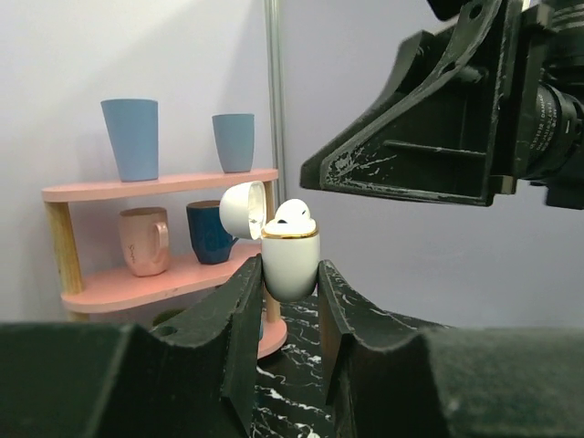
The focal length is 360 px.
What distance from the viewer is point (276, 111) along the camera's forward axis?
1.02 meters

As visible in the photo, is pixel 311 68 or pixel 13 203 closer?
pixel 13 203

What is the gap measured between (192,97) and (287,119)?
300 millimetres

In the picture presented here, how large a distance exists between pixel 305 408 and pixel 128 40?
740 mm

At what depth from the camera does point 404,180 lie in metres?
0.17

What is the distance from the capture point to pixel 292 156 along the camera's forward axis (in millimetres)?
1032

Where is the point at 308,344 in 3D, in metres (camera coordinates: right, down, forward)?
(0.032, 0.254, 0.740)

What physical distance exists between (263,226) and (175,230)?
2.339 feet

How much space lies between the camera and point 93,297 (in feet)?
1.76

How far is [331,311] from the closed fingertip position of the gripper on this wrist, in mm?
61

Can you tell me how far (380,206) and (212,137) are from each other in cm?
45.1

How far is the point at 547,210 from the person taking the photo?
0.70m

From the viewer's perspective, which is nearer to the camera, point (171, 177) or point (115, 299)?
point (115, 299)

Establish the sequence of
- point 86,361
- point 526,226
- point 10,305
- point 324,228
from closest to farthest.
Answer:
point 86,361, point 10,305, point 526,226, point 324,228

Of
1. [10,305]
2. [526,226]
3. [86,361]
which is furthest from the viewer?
[526,226]

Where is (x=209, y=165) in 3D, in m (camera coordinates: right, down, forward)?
(-0.204, -0.138, 0.865)

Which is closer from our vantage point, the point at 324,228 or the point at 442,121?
the point at 442,121

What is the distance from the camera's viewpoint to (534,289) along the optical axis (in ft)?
2.41

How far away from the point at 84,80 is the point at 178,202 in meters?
0.30

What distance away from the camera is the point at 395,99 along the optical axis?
19.6 centimetres

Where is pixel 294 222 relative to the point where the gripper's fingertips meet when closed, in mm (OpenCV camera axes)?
(2, -19, -18)

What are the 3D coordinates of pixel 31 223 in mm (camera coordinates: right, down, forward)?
(-433, 1, 581)

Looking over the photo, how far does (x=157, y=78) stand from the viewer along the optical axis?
2.416 feet

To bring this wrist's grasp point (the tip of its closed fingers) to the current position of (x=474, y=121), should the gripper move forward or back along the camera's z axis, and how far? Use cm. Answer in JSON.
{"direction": "forward", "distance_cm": 2.6}

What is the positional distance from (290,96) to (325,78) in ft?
0.40

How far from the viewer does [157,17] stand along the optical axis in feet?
2.38

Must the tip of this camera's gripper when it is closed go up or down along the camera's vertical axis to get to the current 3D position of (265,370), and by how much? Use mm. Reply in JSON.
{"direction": "down", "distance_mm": 257}
